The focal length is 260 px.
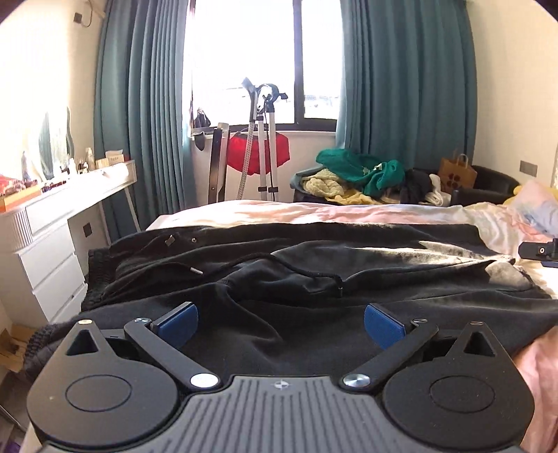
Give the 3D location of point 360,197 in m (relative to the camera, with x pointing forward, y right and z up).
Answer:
(1.530, 0.475, 0.286)

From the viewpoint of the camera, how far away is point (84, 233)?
151.1 cm

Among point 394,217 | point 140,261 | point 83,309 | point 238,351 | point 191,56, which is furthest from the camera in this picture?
point 191,56

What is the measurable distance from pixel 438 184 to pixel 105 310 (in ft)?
5.87

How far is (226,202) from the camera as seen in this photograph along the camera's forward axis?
72.7 cm

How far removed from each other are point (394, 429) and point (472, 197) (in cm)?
159.1

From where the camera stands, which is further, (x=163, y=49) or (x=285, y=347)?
(x=163, y=49)

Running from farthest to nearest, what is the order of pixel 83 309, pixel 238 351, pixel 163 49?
1. pixel 163 49
2. pixel 83 309
3. pixel 238 351

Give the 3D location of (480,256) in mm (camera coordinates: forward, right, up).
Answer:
(539, 520, -34)

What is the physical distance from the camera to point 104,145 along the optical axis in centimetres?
158.0

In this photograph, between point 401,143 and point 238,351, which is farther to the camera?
point 401,143

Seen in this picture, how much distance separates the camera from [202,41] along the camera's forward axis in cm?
156.9

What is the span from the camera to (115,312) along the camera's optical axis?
0.26m

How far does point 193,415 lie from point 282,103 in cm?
207.9

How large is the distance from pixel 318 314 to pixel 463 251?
1.597 feet

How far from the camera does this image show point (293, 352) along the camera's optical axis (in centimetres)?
27.7

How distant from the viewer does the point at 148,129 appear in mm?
1600

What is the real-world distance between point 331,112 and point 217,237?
172.4 centimetres

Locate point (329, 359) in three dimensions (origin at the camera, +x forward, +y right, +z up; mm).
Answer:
(267, 52, -129)

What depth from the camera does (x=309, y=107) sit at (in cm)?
181.0

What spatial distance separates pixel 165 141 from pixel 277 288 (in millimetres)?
1715

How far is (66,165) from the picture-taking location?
3.848 feet
